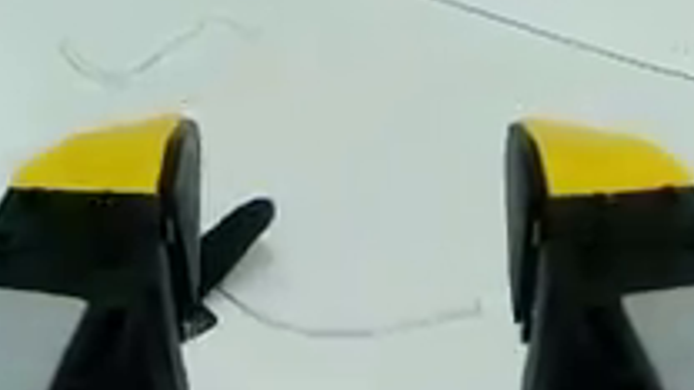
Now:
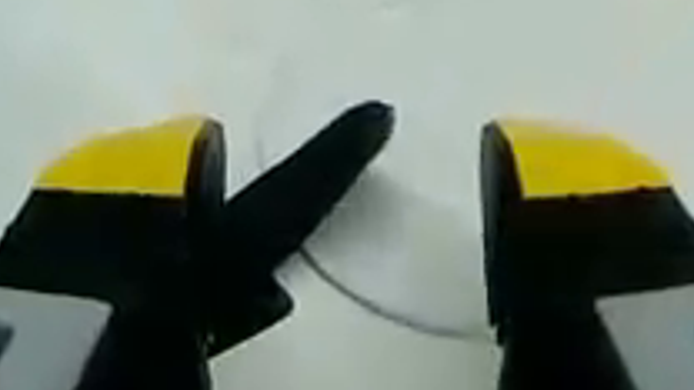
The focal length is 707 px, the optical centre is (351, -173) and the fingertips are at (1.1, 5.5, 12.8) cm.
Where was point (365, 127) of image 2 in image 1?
[256, 215]
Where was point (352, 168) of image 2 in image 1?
[245, 243]
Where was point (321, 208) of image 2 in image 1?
[227, 267]
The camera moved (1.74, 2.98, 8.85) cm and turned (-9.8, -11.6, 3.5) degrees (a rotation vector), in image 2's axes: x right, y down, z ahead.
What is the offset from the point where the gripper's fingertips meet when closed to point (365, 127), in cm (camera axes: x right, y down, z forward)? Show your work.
Match in image 1: (256, 215)
Lens distortion: too large to triangulate
Estimated depth ~ 15.1 cm
Right of the camera ~ 0.3 cm
Down from the camera ~ 6.9 cm
From the fingertips = (right, down, depth) - fingertips = (0.3, 6.9, 15.1) - (1.1, 5.5, 12.8) = (-0.8, 1.4, 2.3) cm
If I closed now, would that point be between the fingertips? no
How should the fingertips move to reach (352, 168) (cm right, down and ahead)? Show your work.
Match in image 1: (245, 243)
Lens distortion: too large to triangulate
Estimated depth ~ 14.4 cm
Right of the camera ~ 0.0 cm
Down from the camera ~ 7.6 cm
From the fingertips = (right, down, depth) - fingertips = (0.0, 7.6, 14.4) - (1.1, 5.5, 12.8) = (-1.1, 2.1, 1.6) cm
If I closed now, would that point be between the fingertips? no
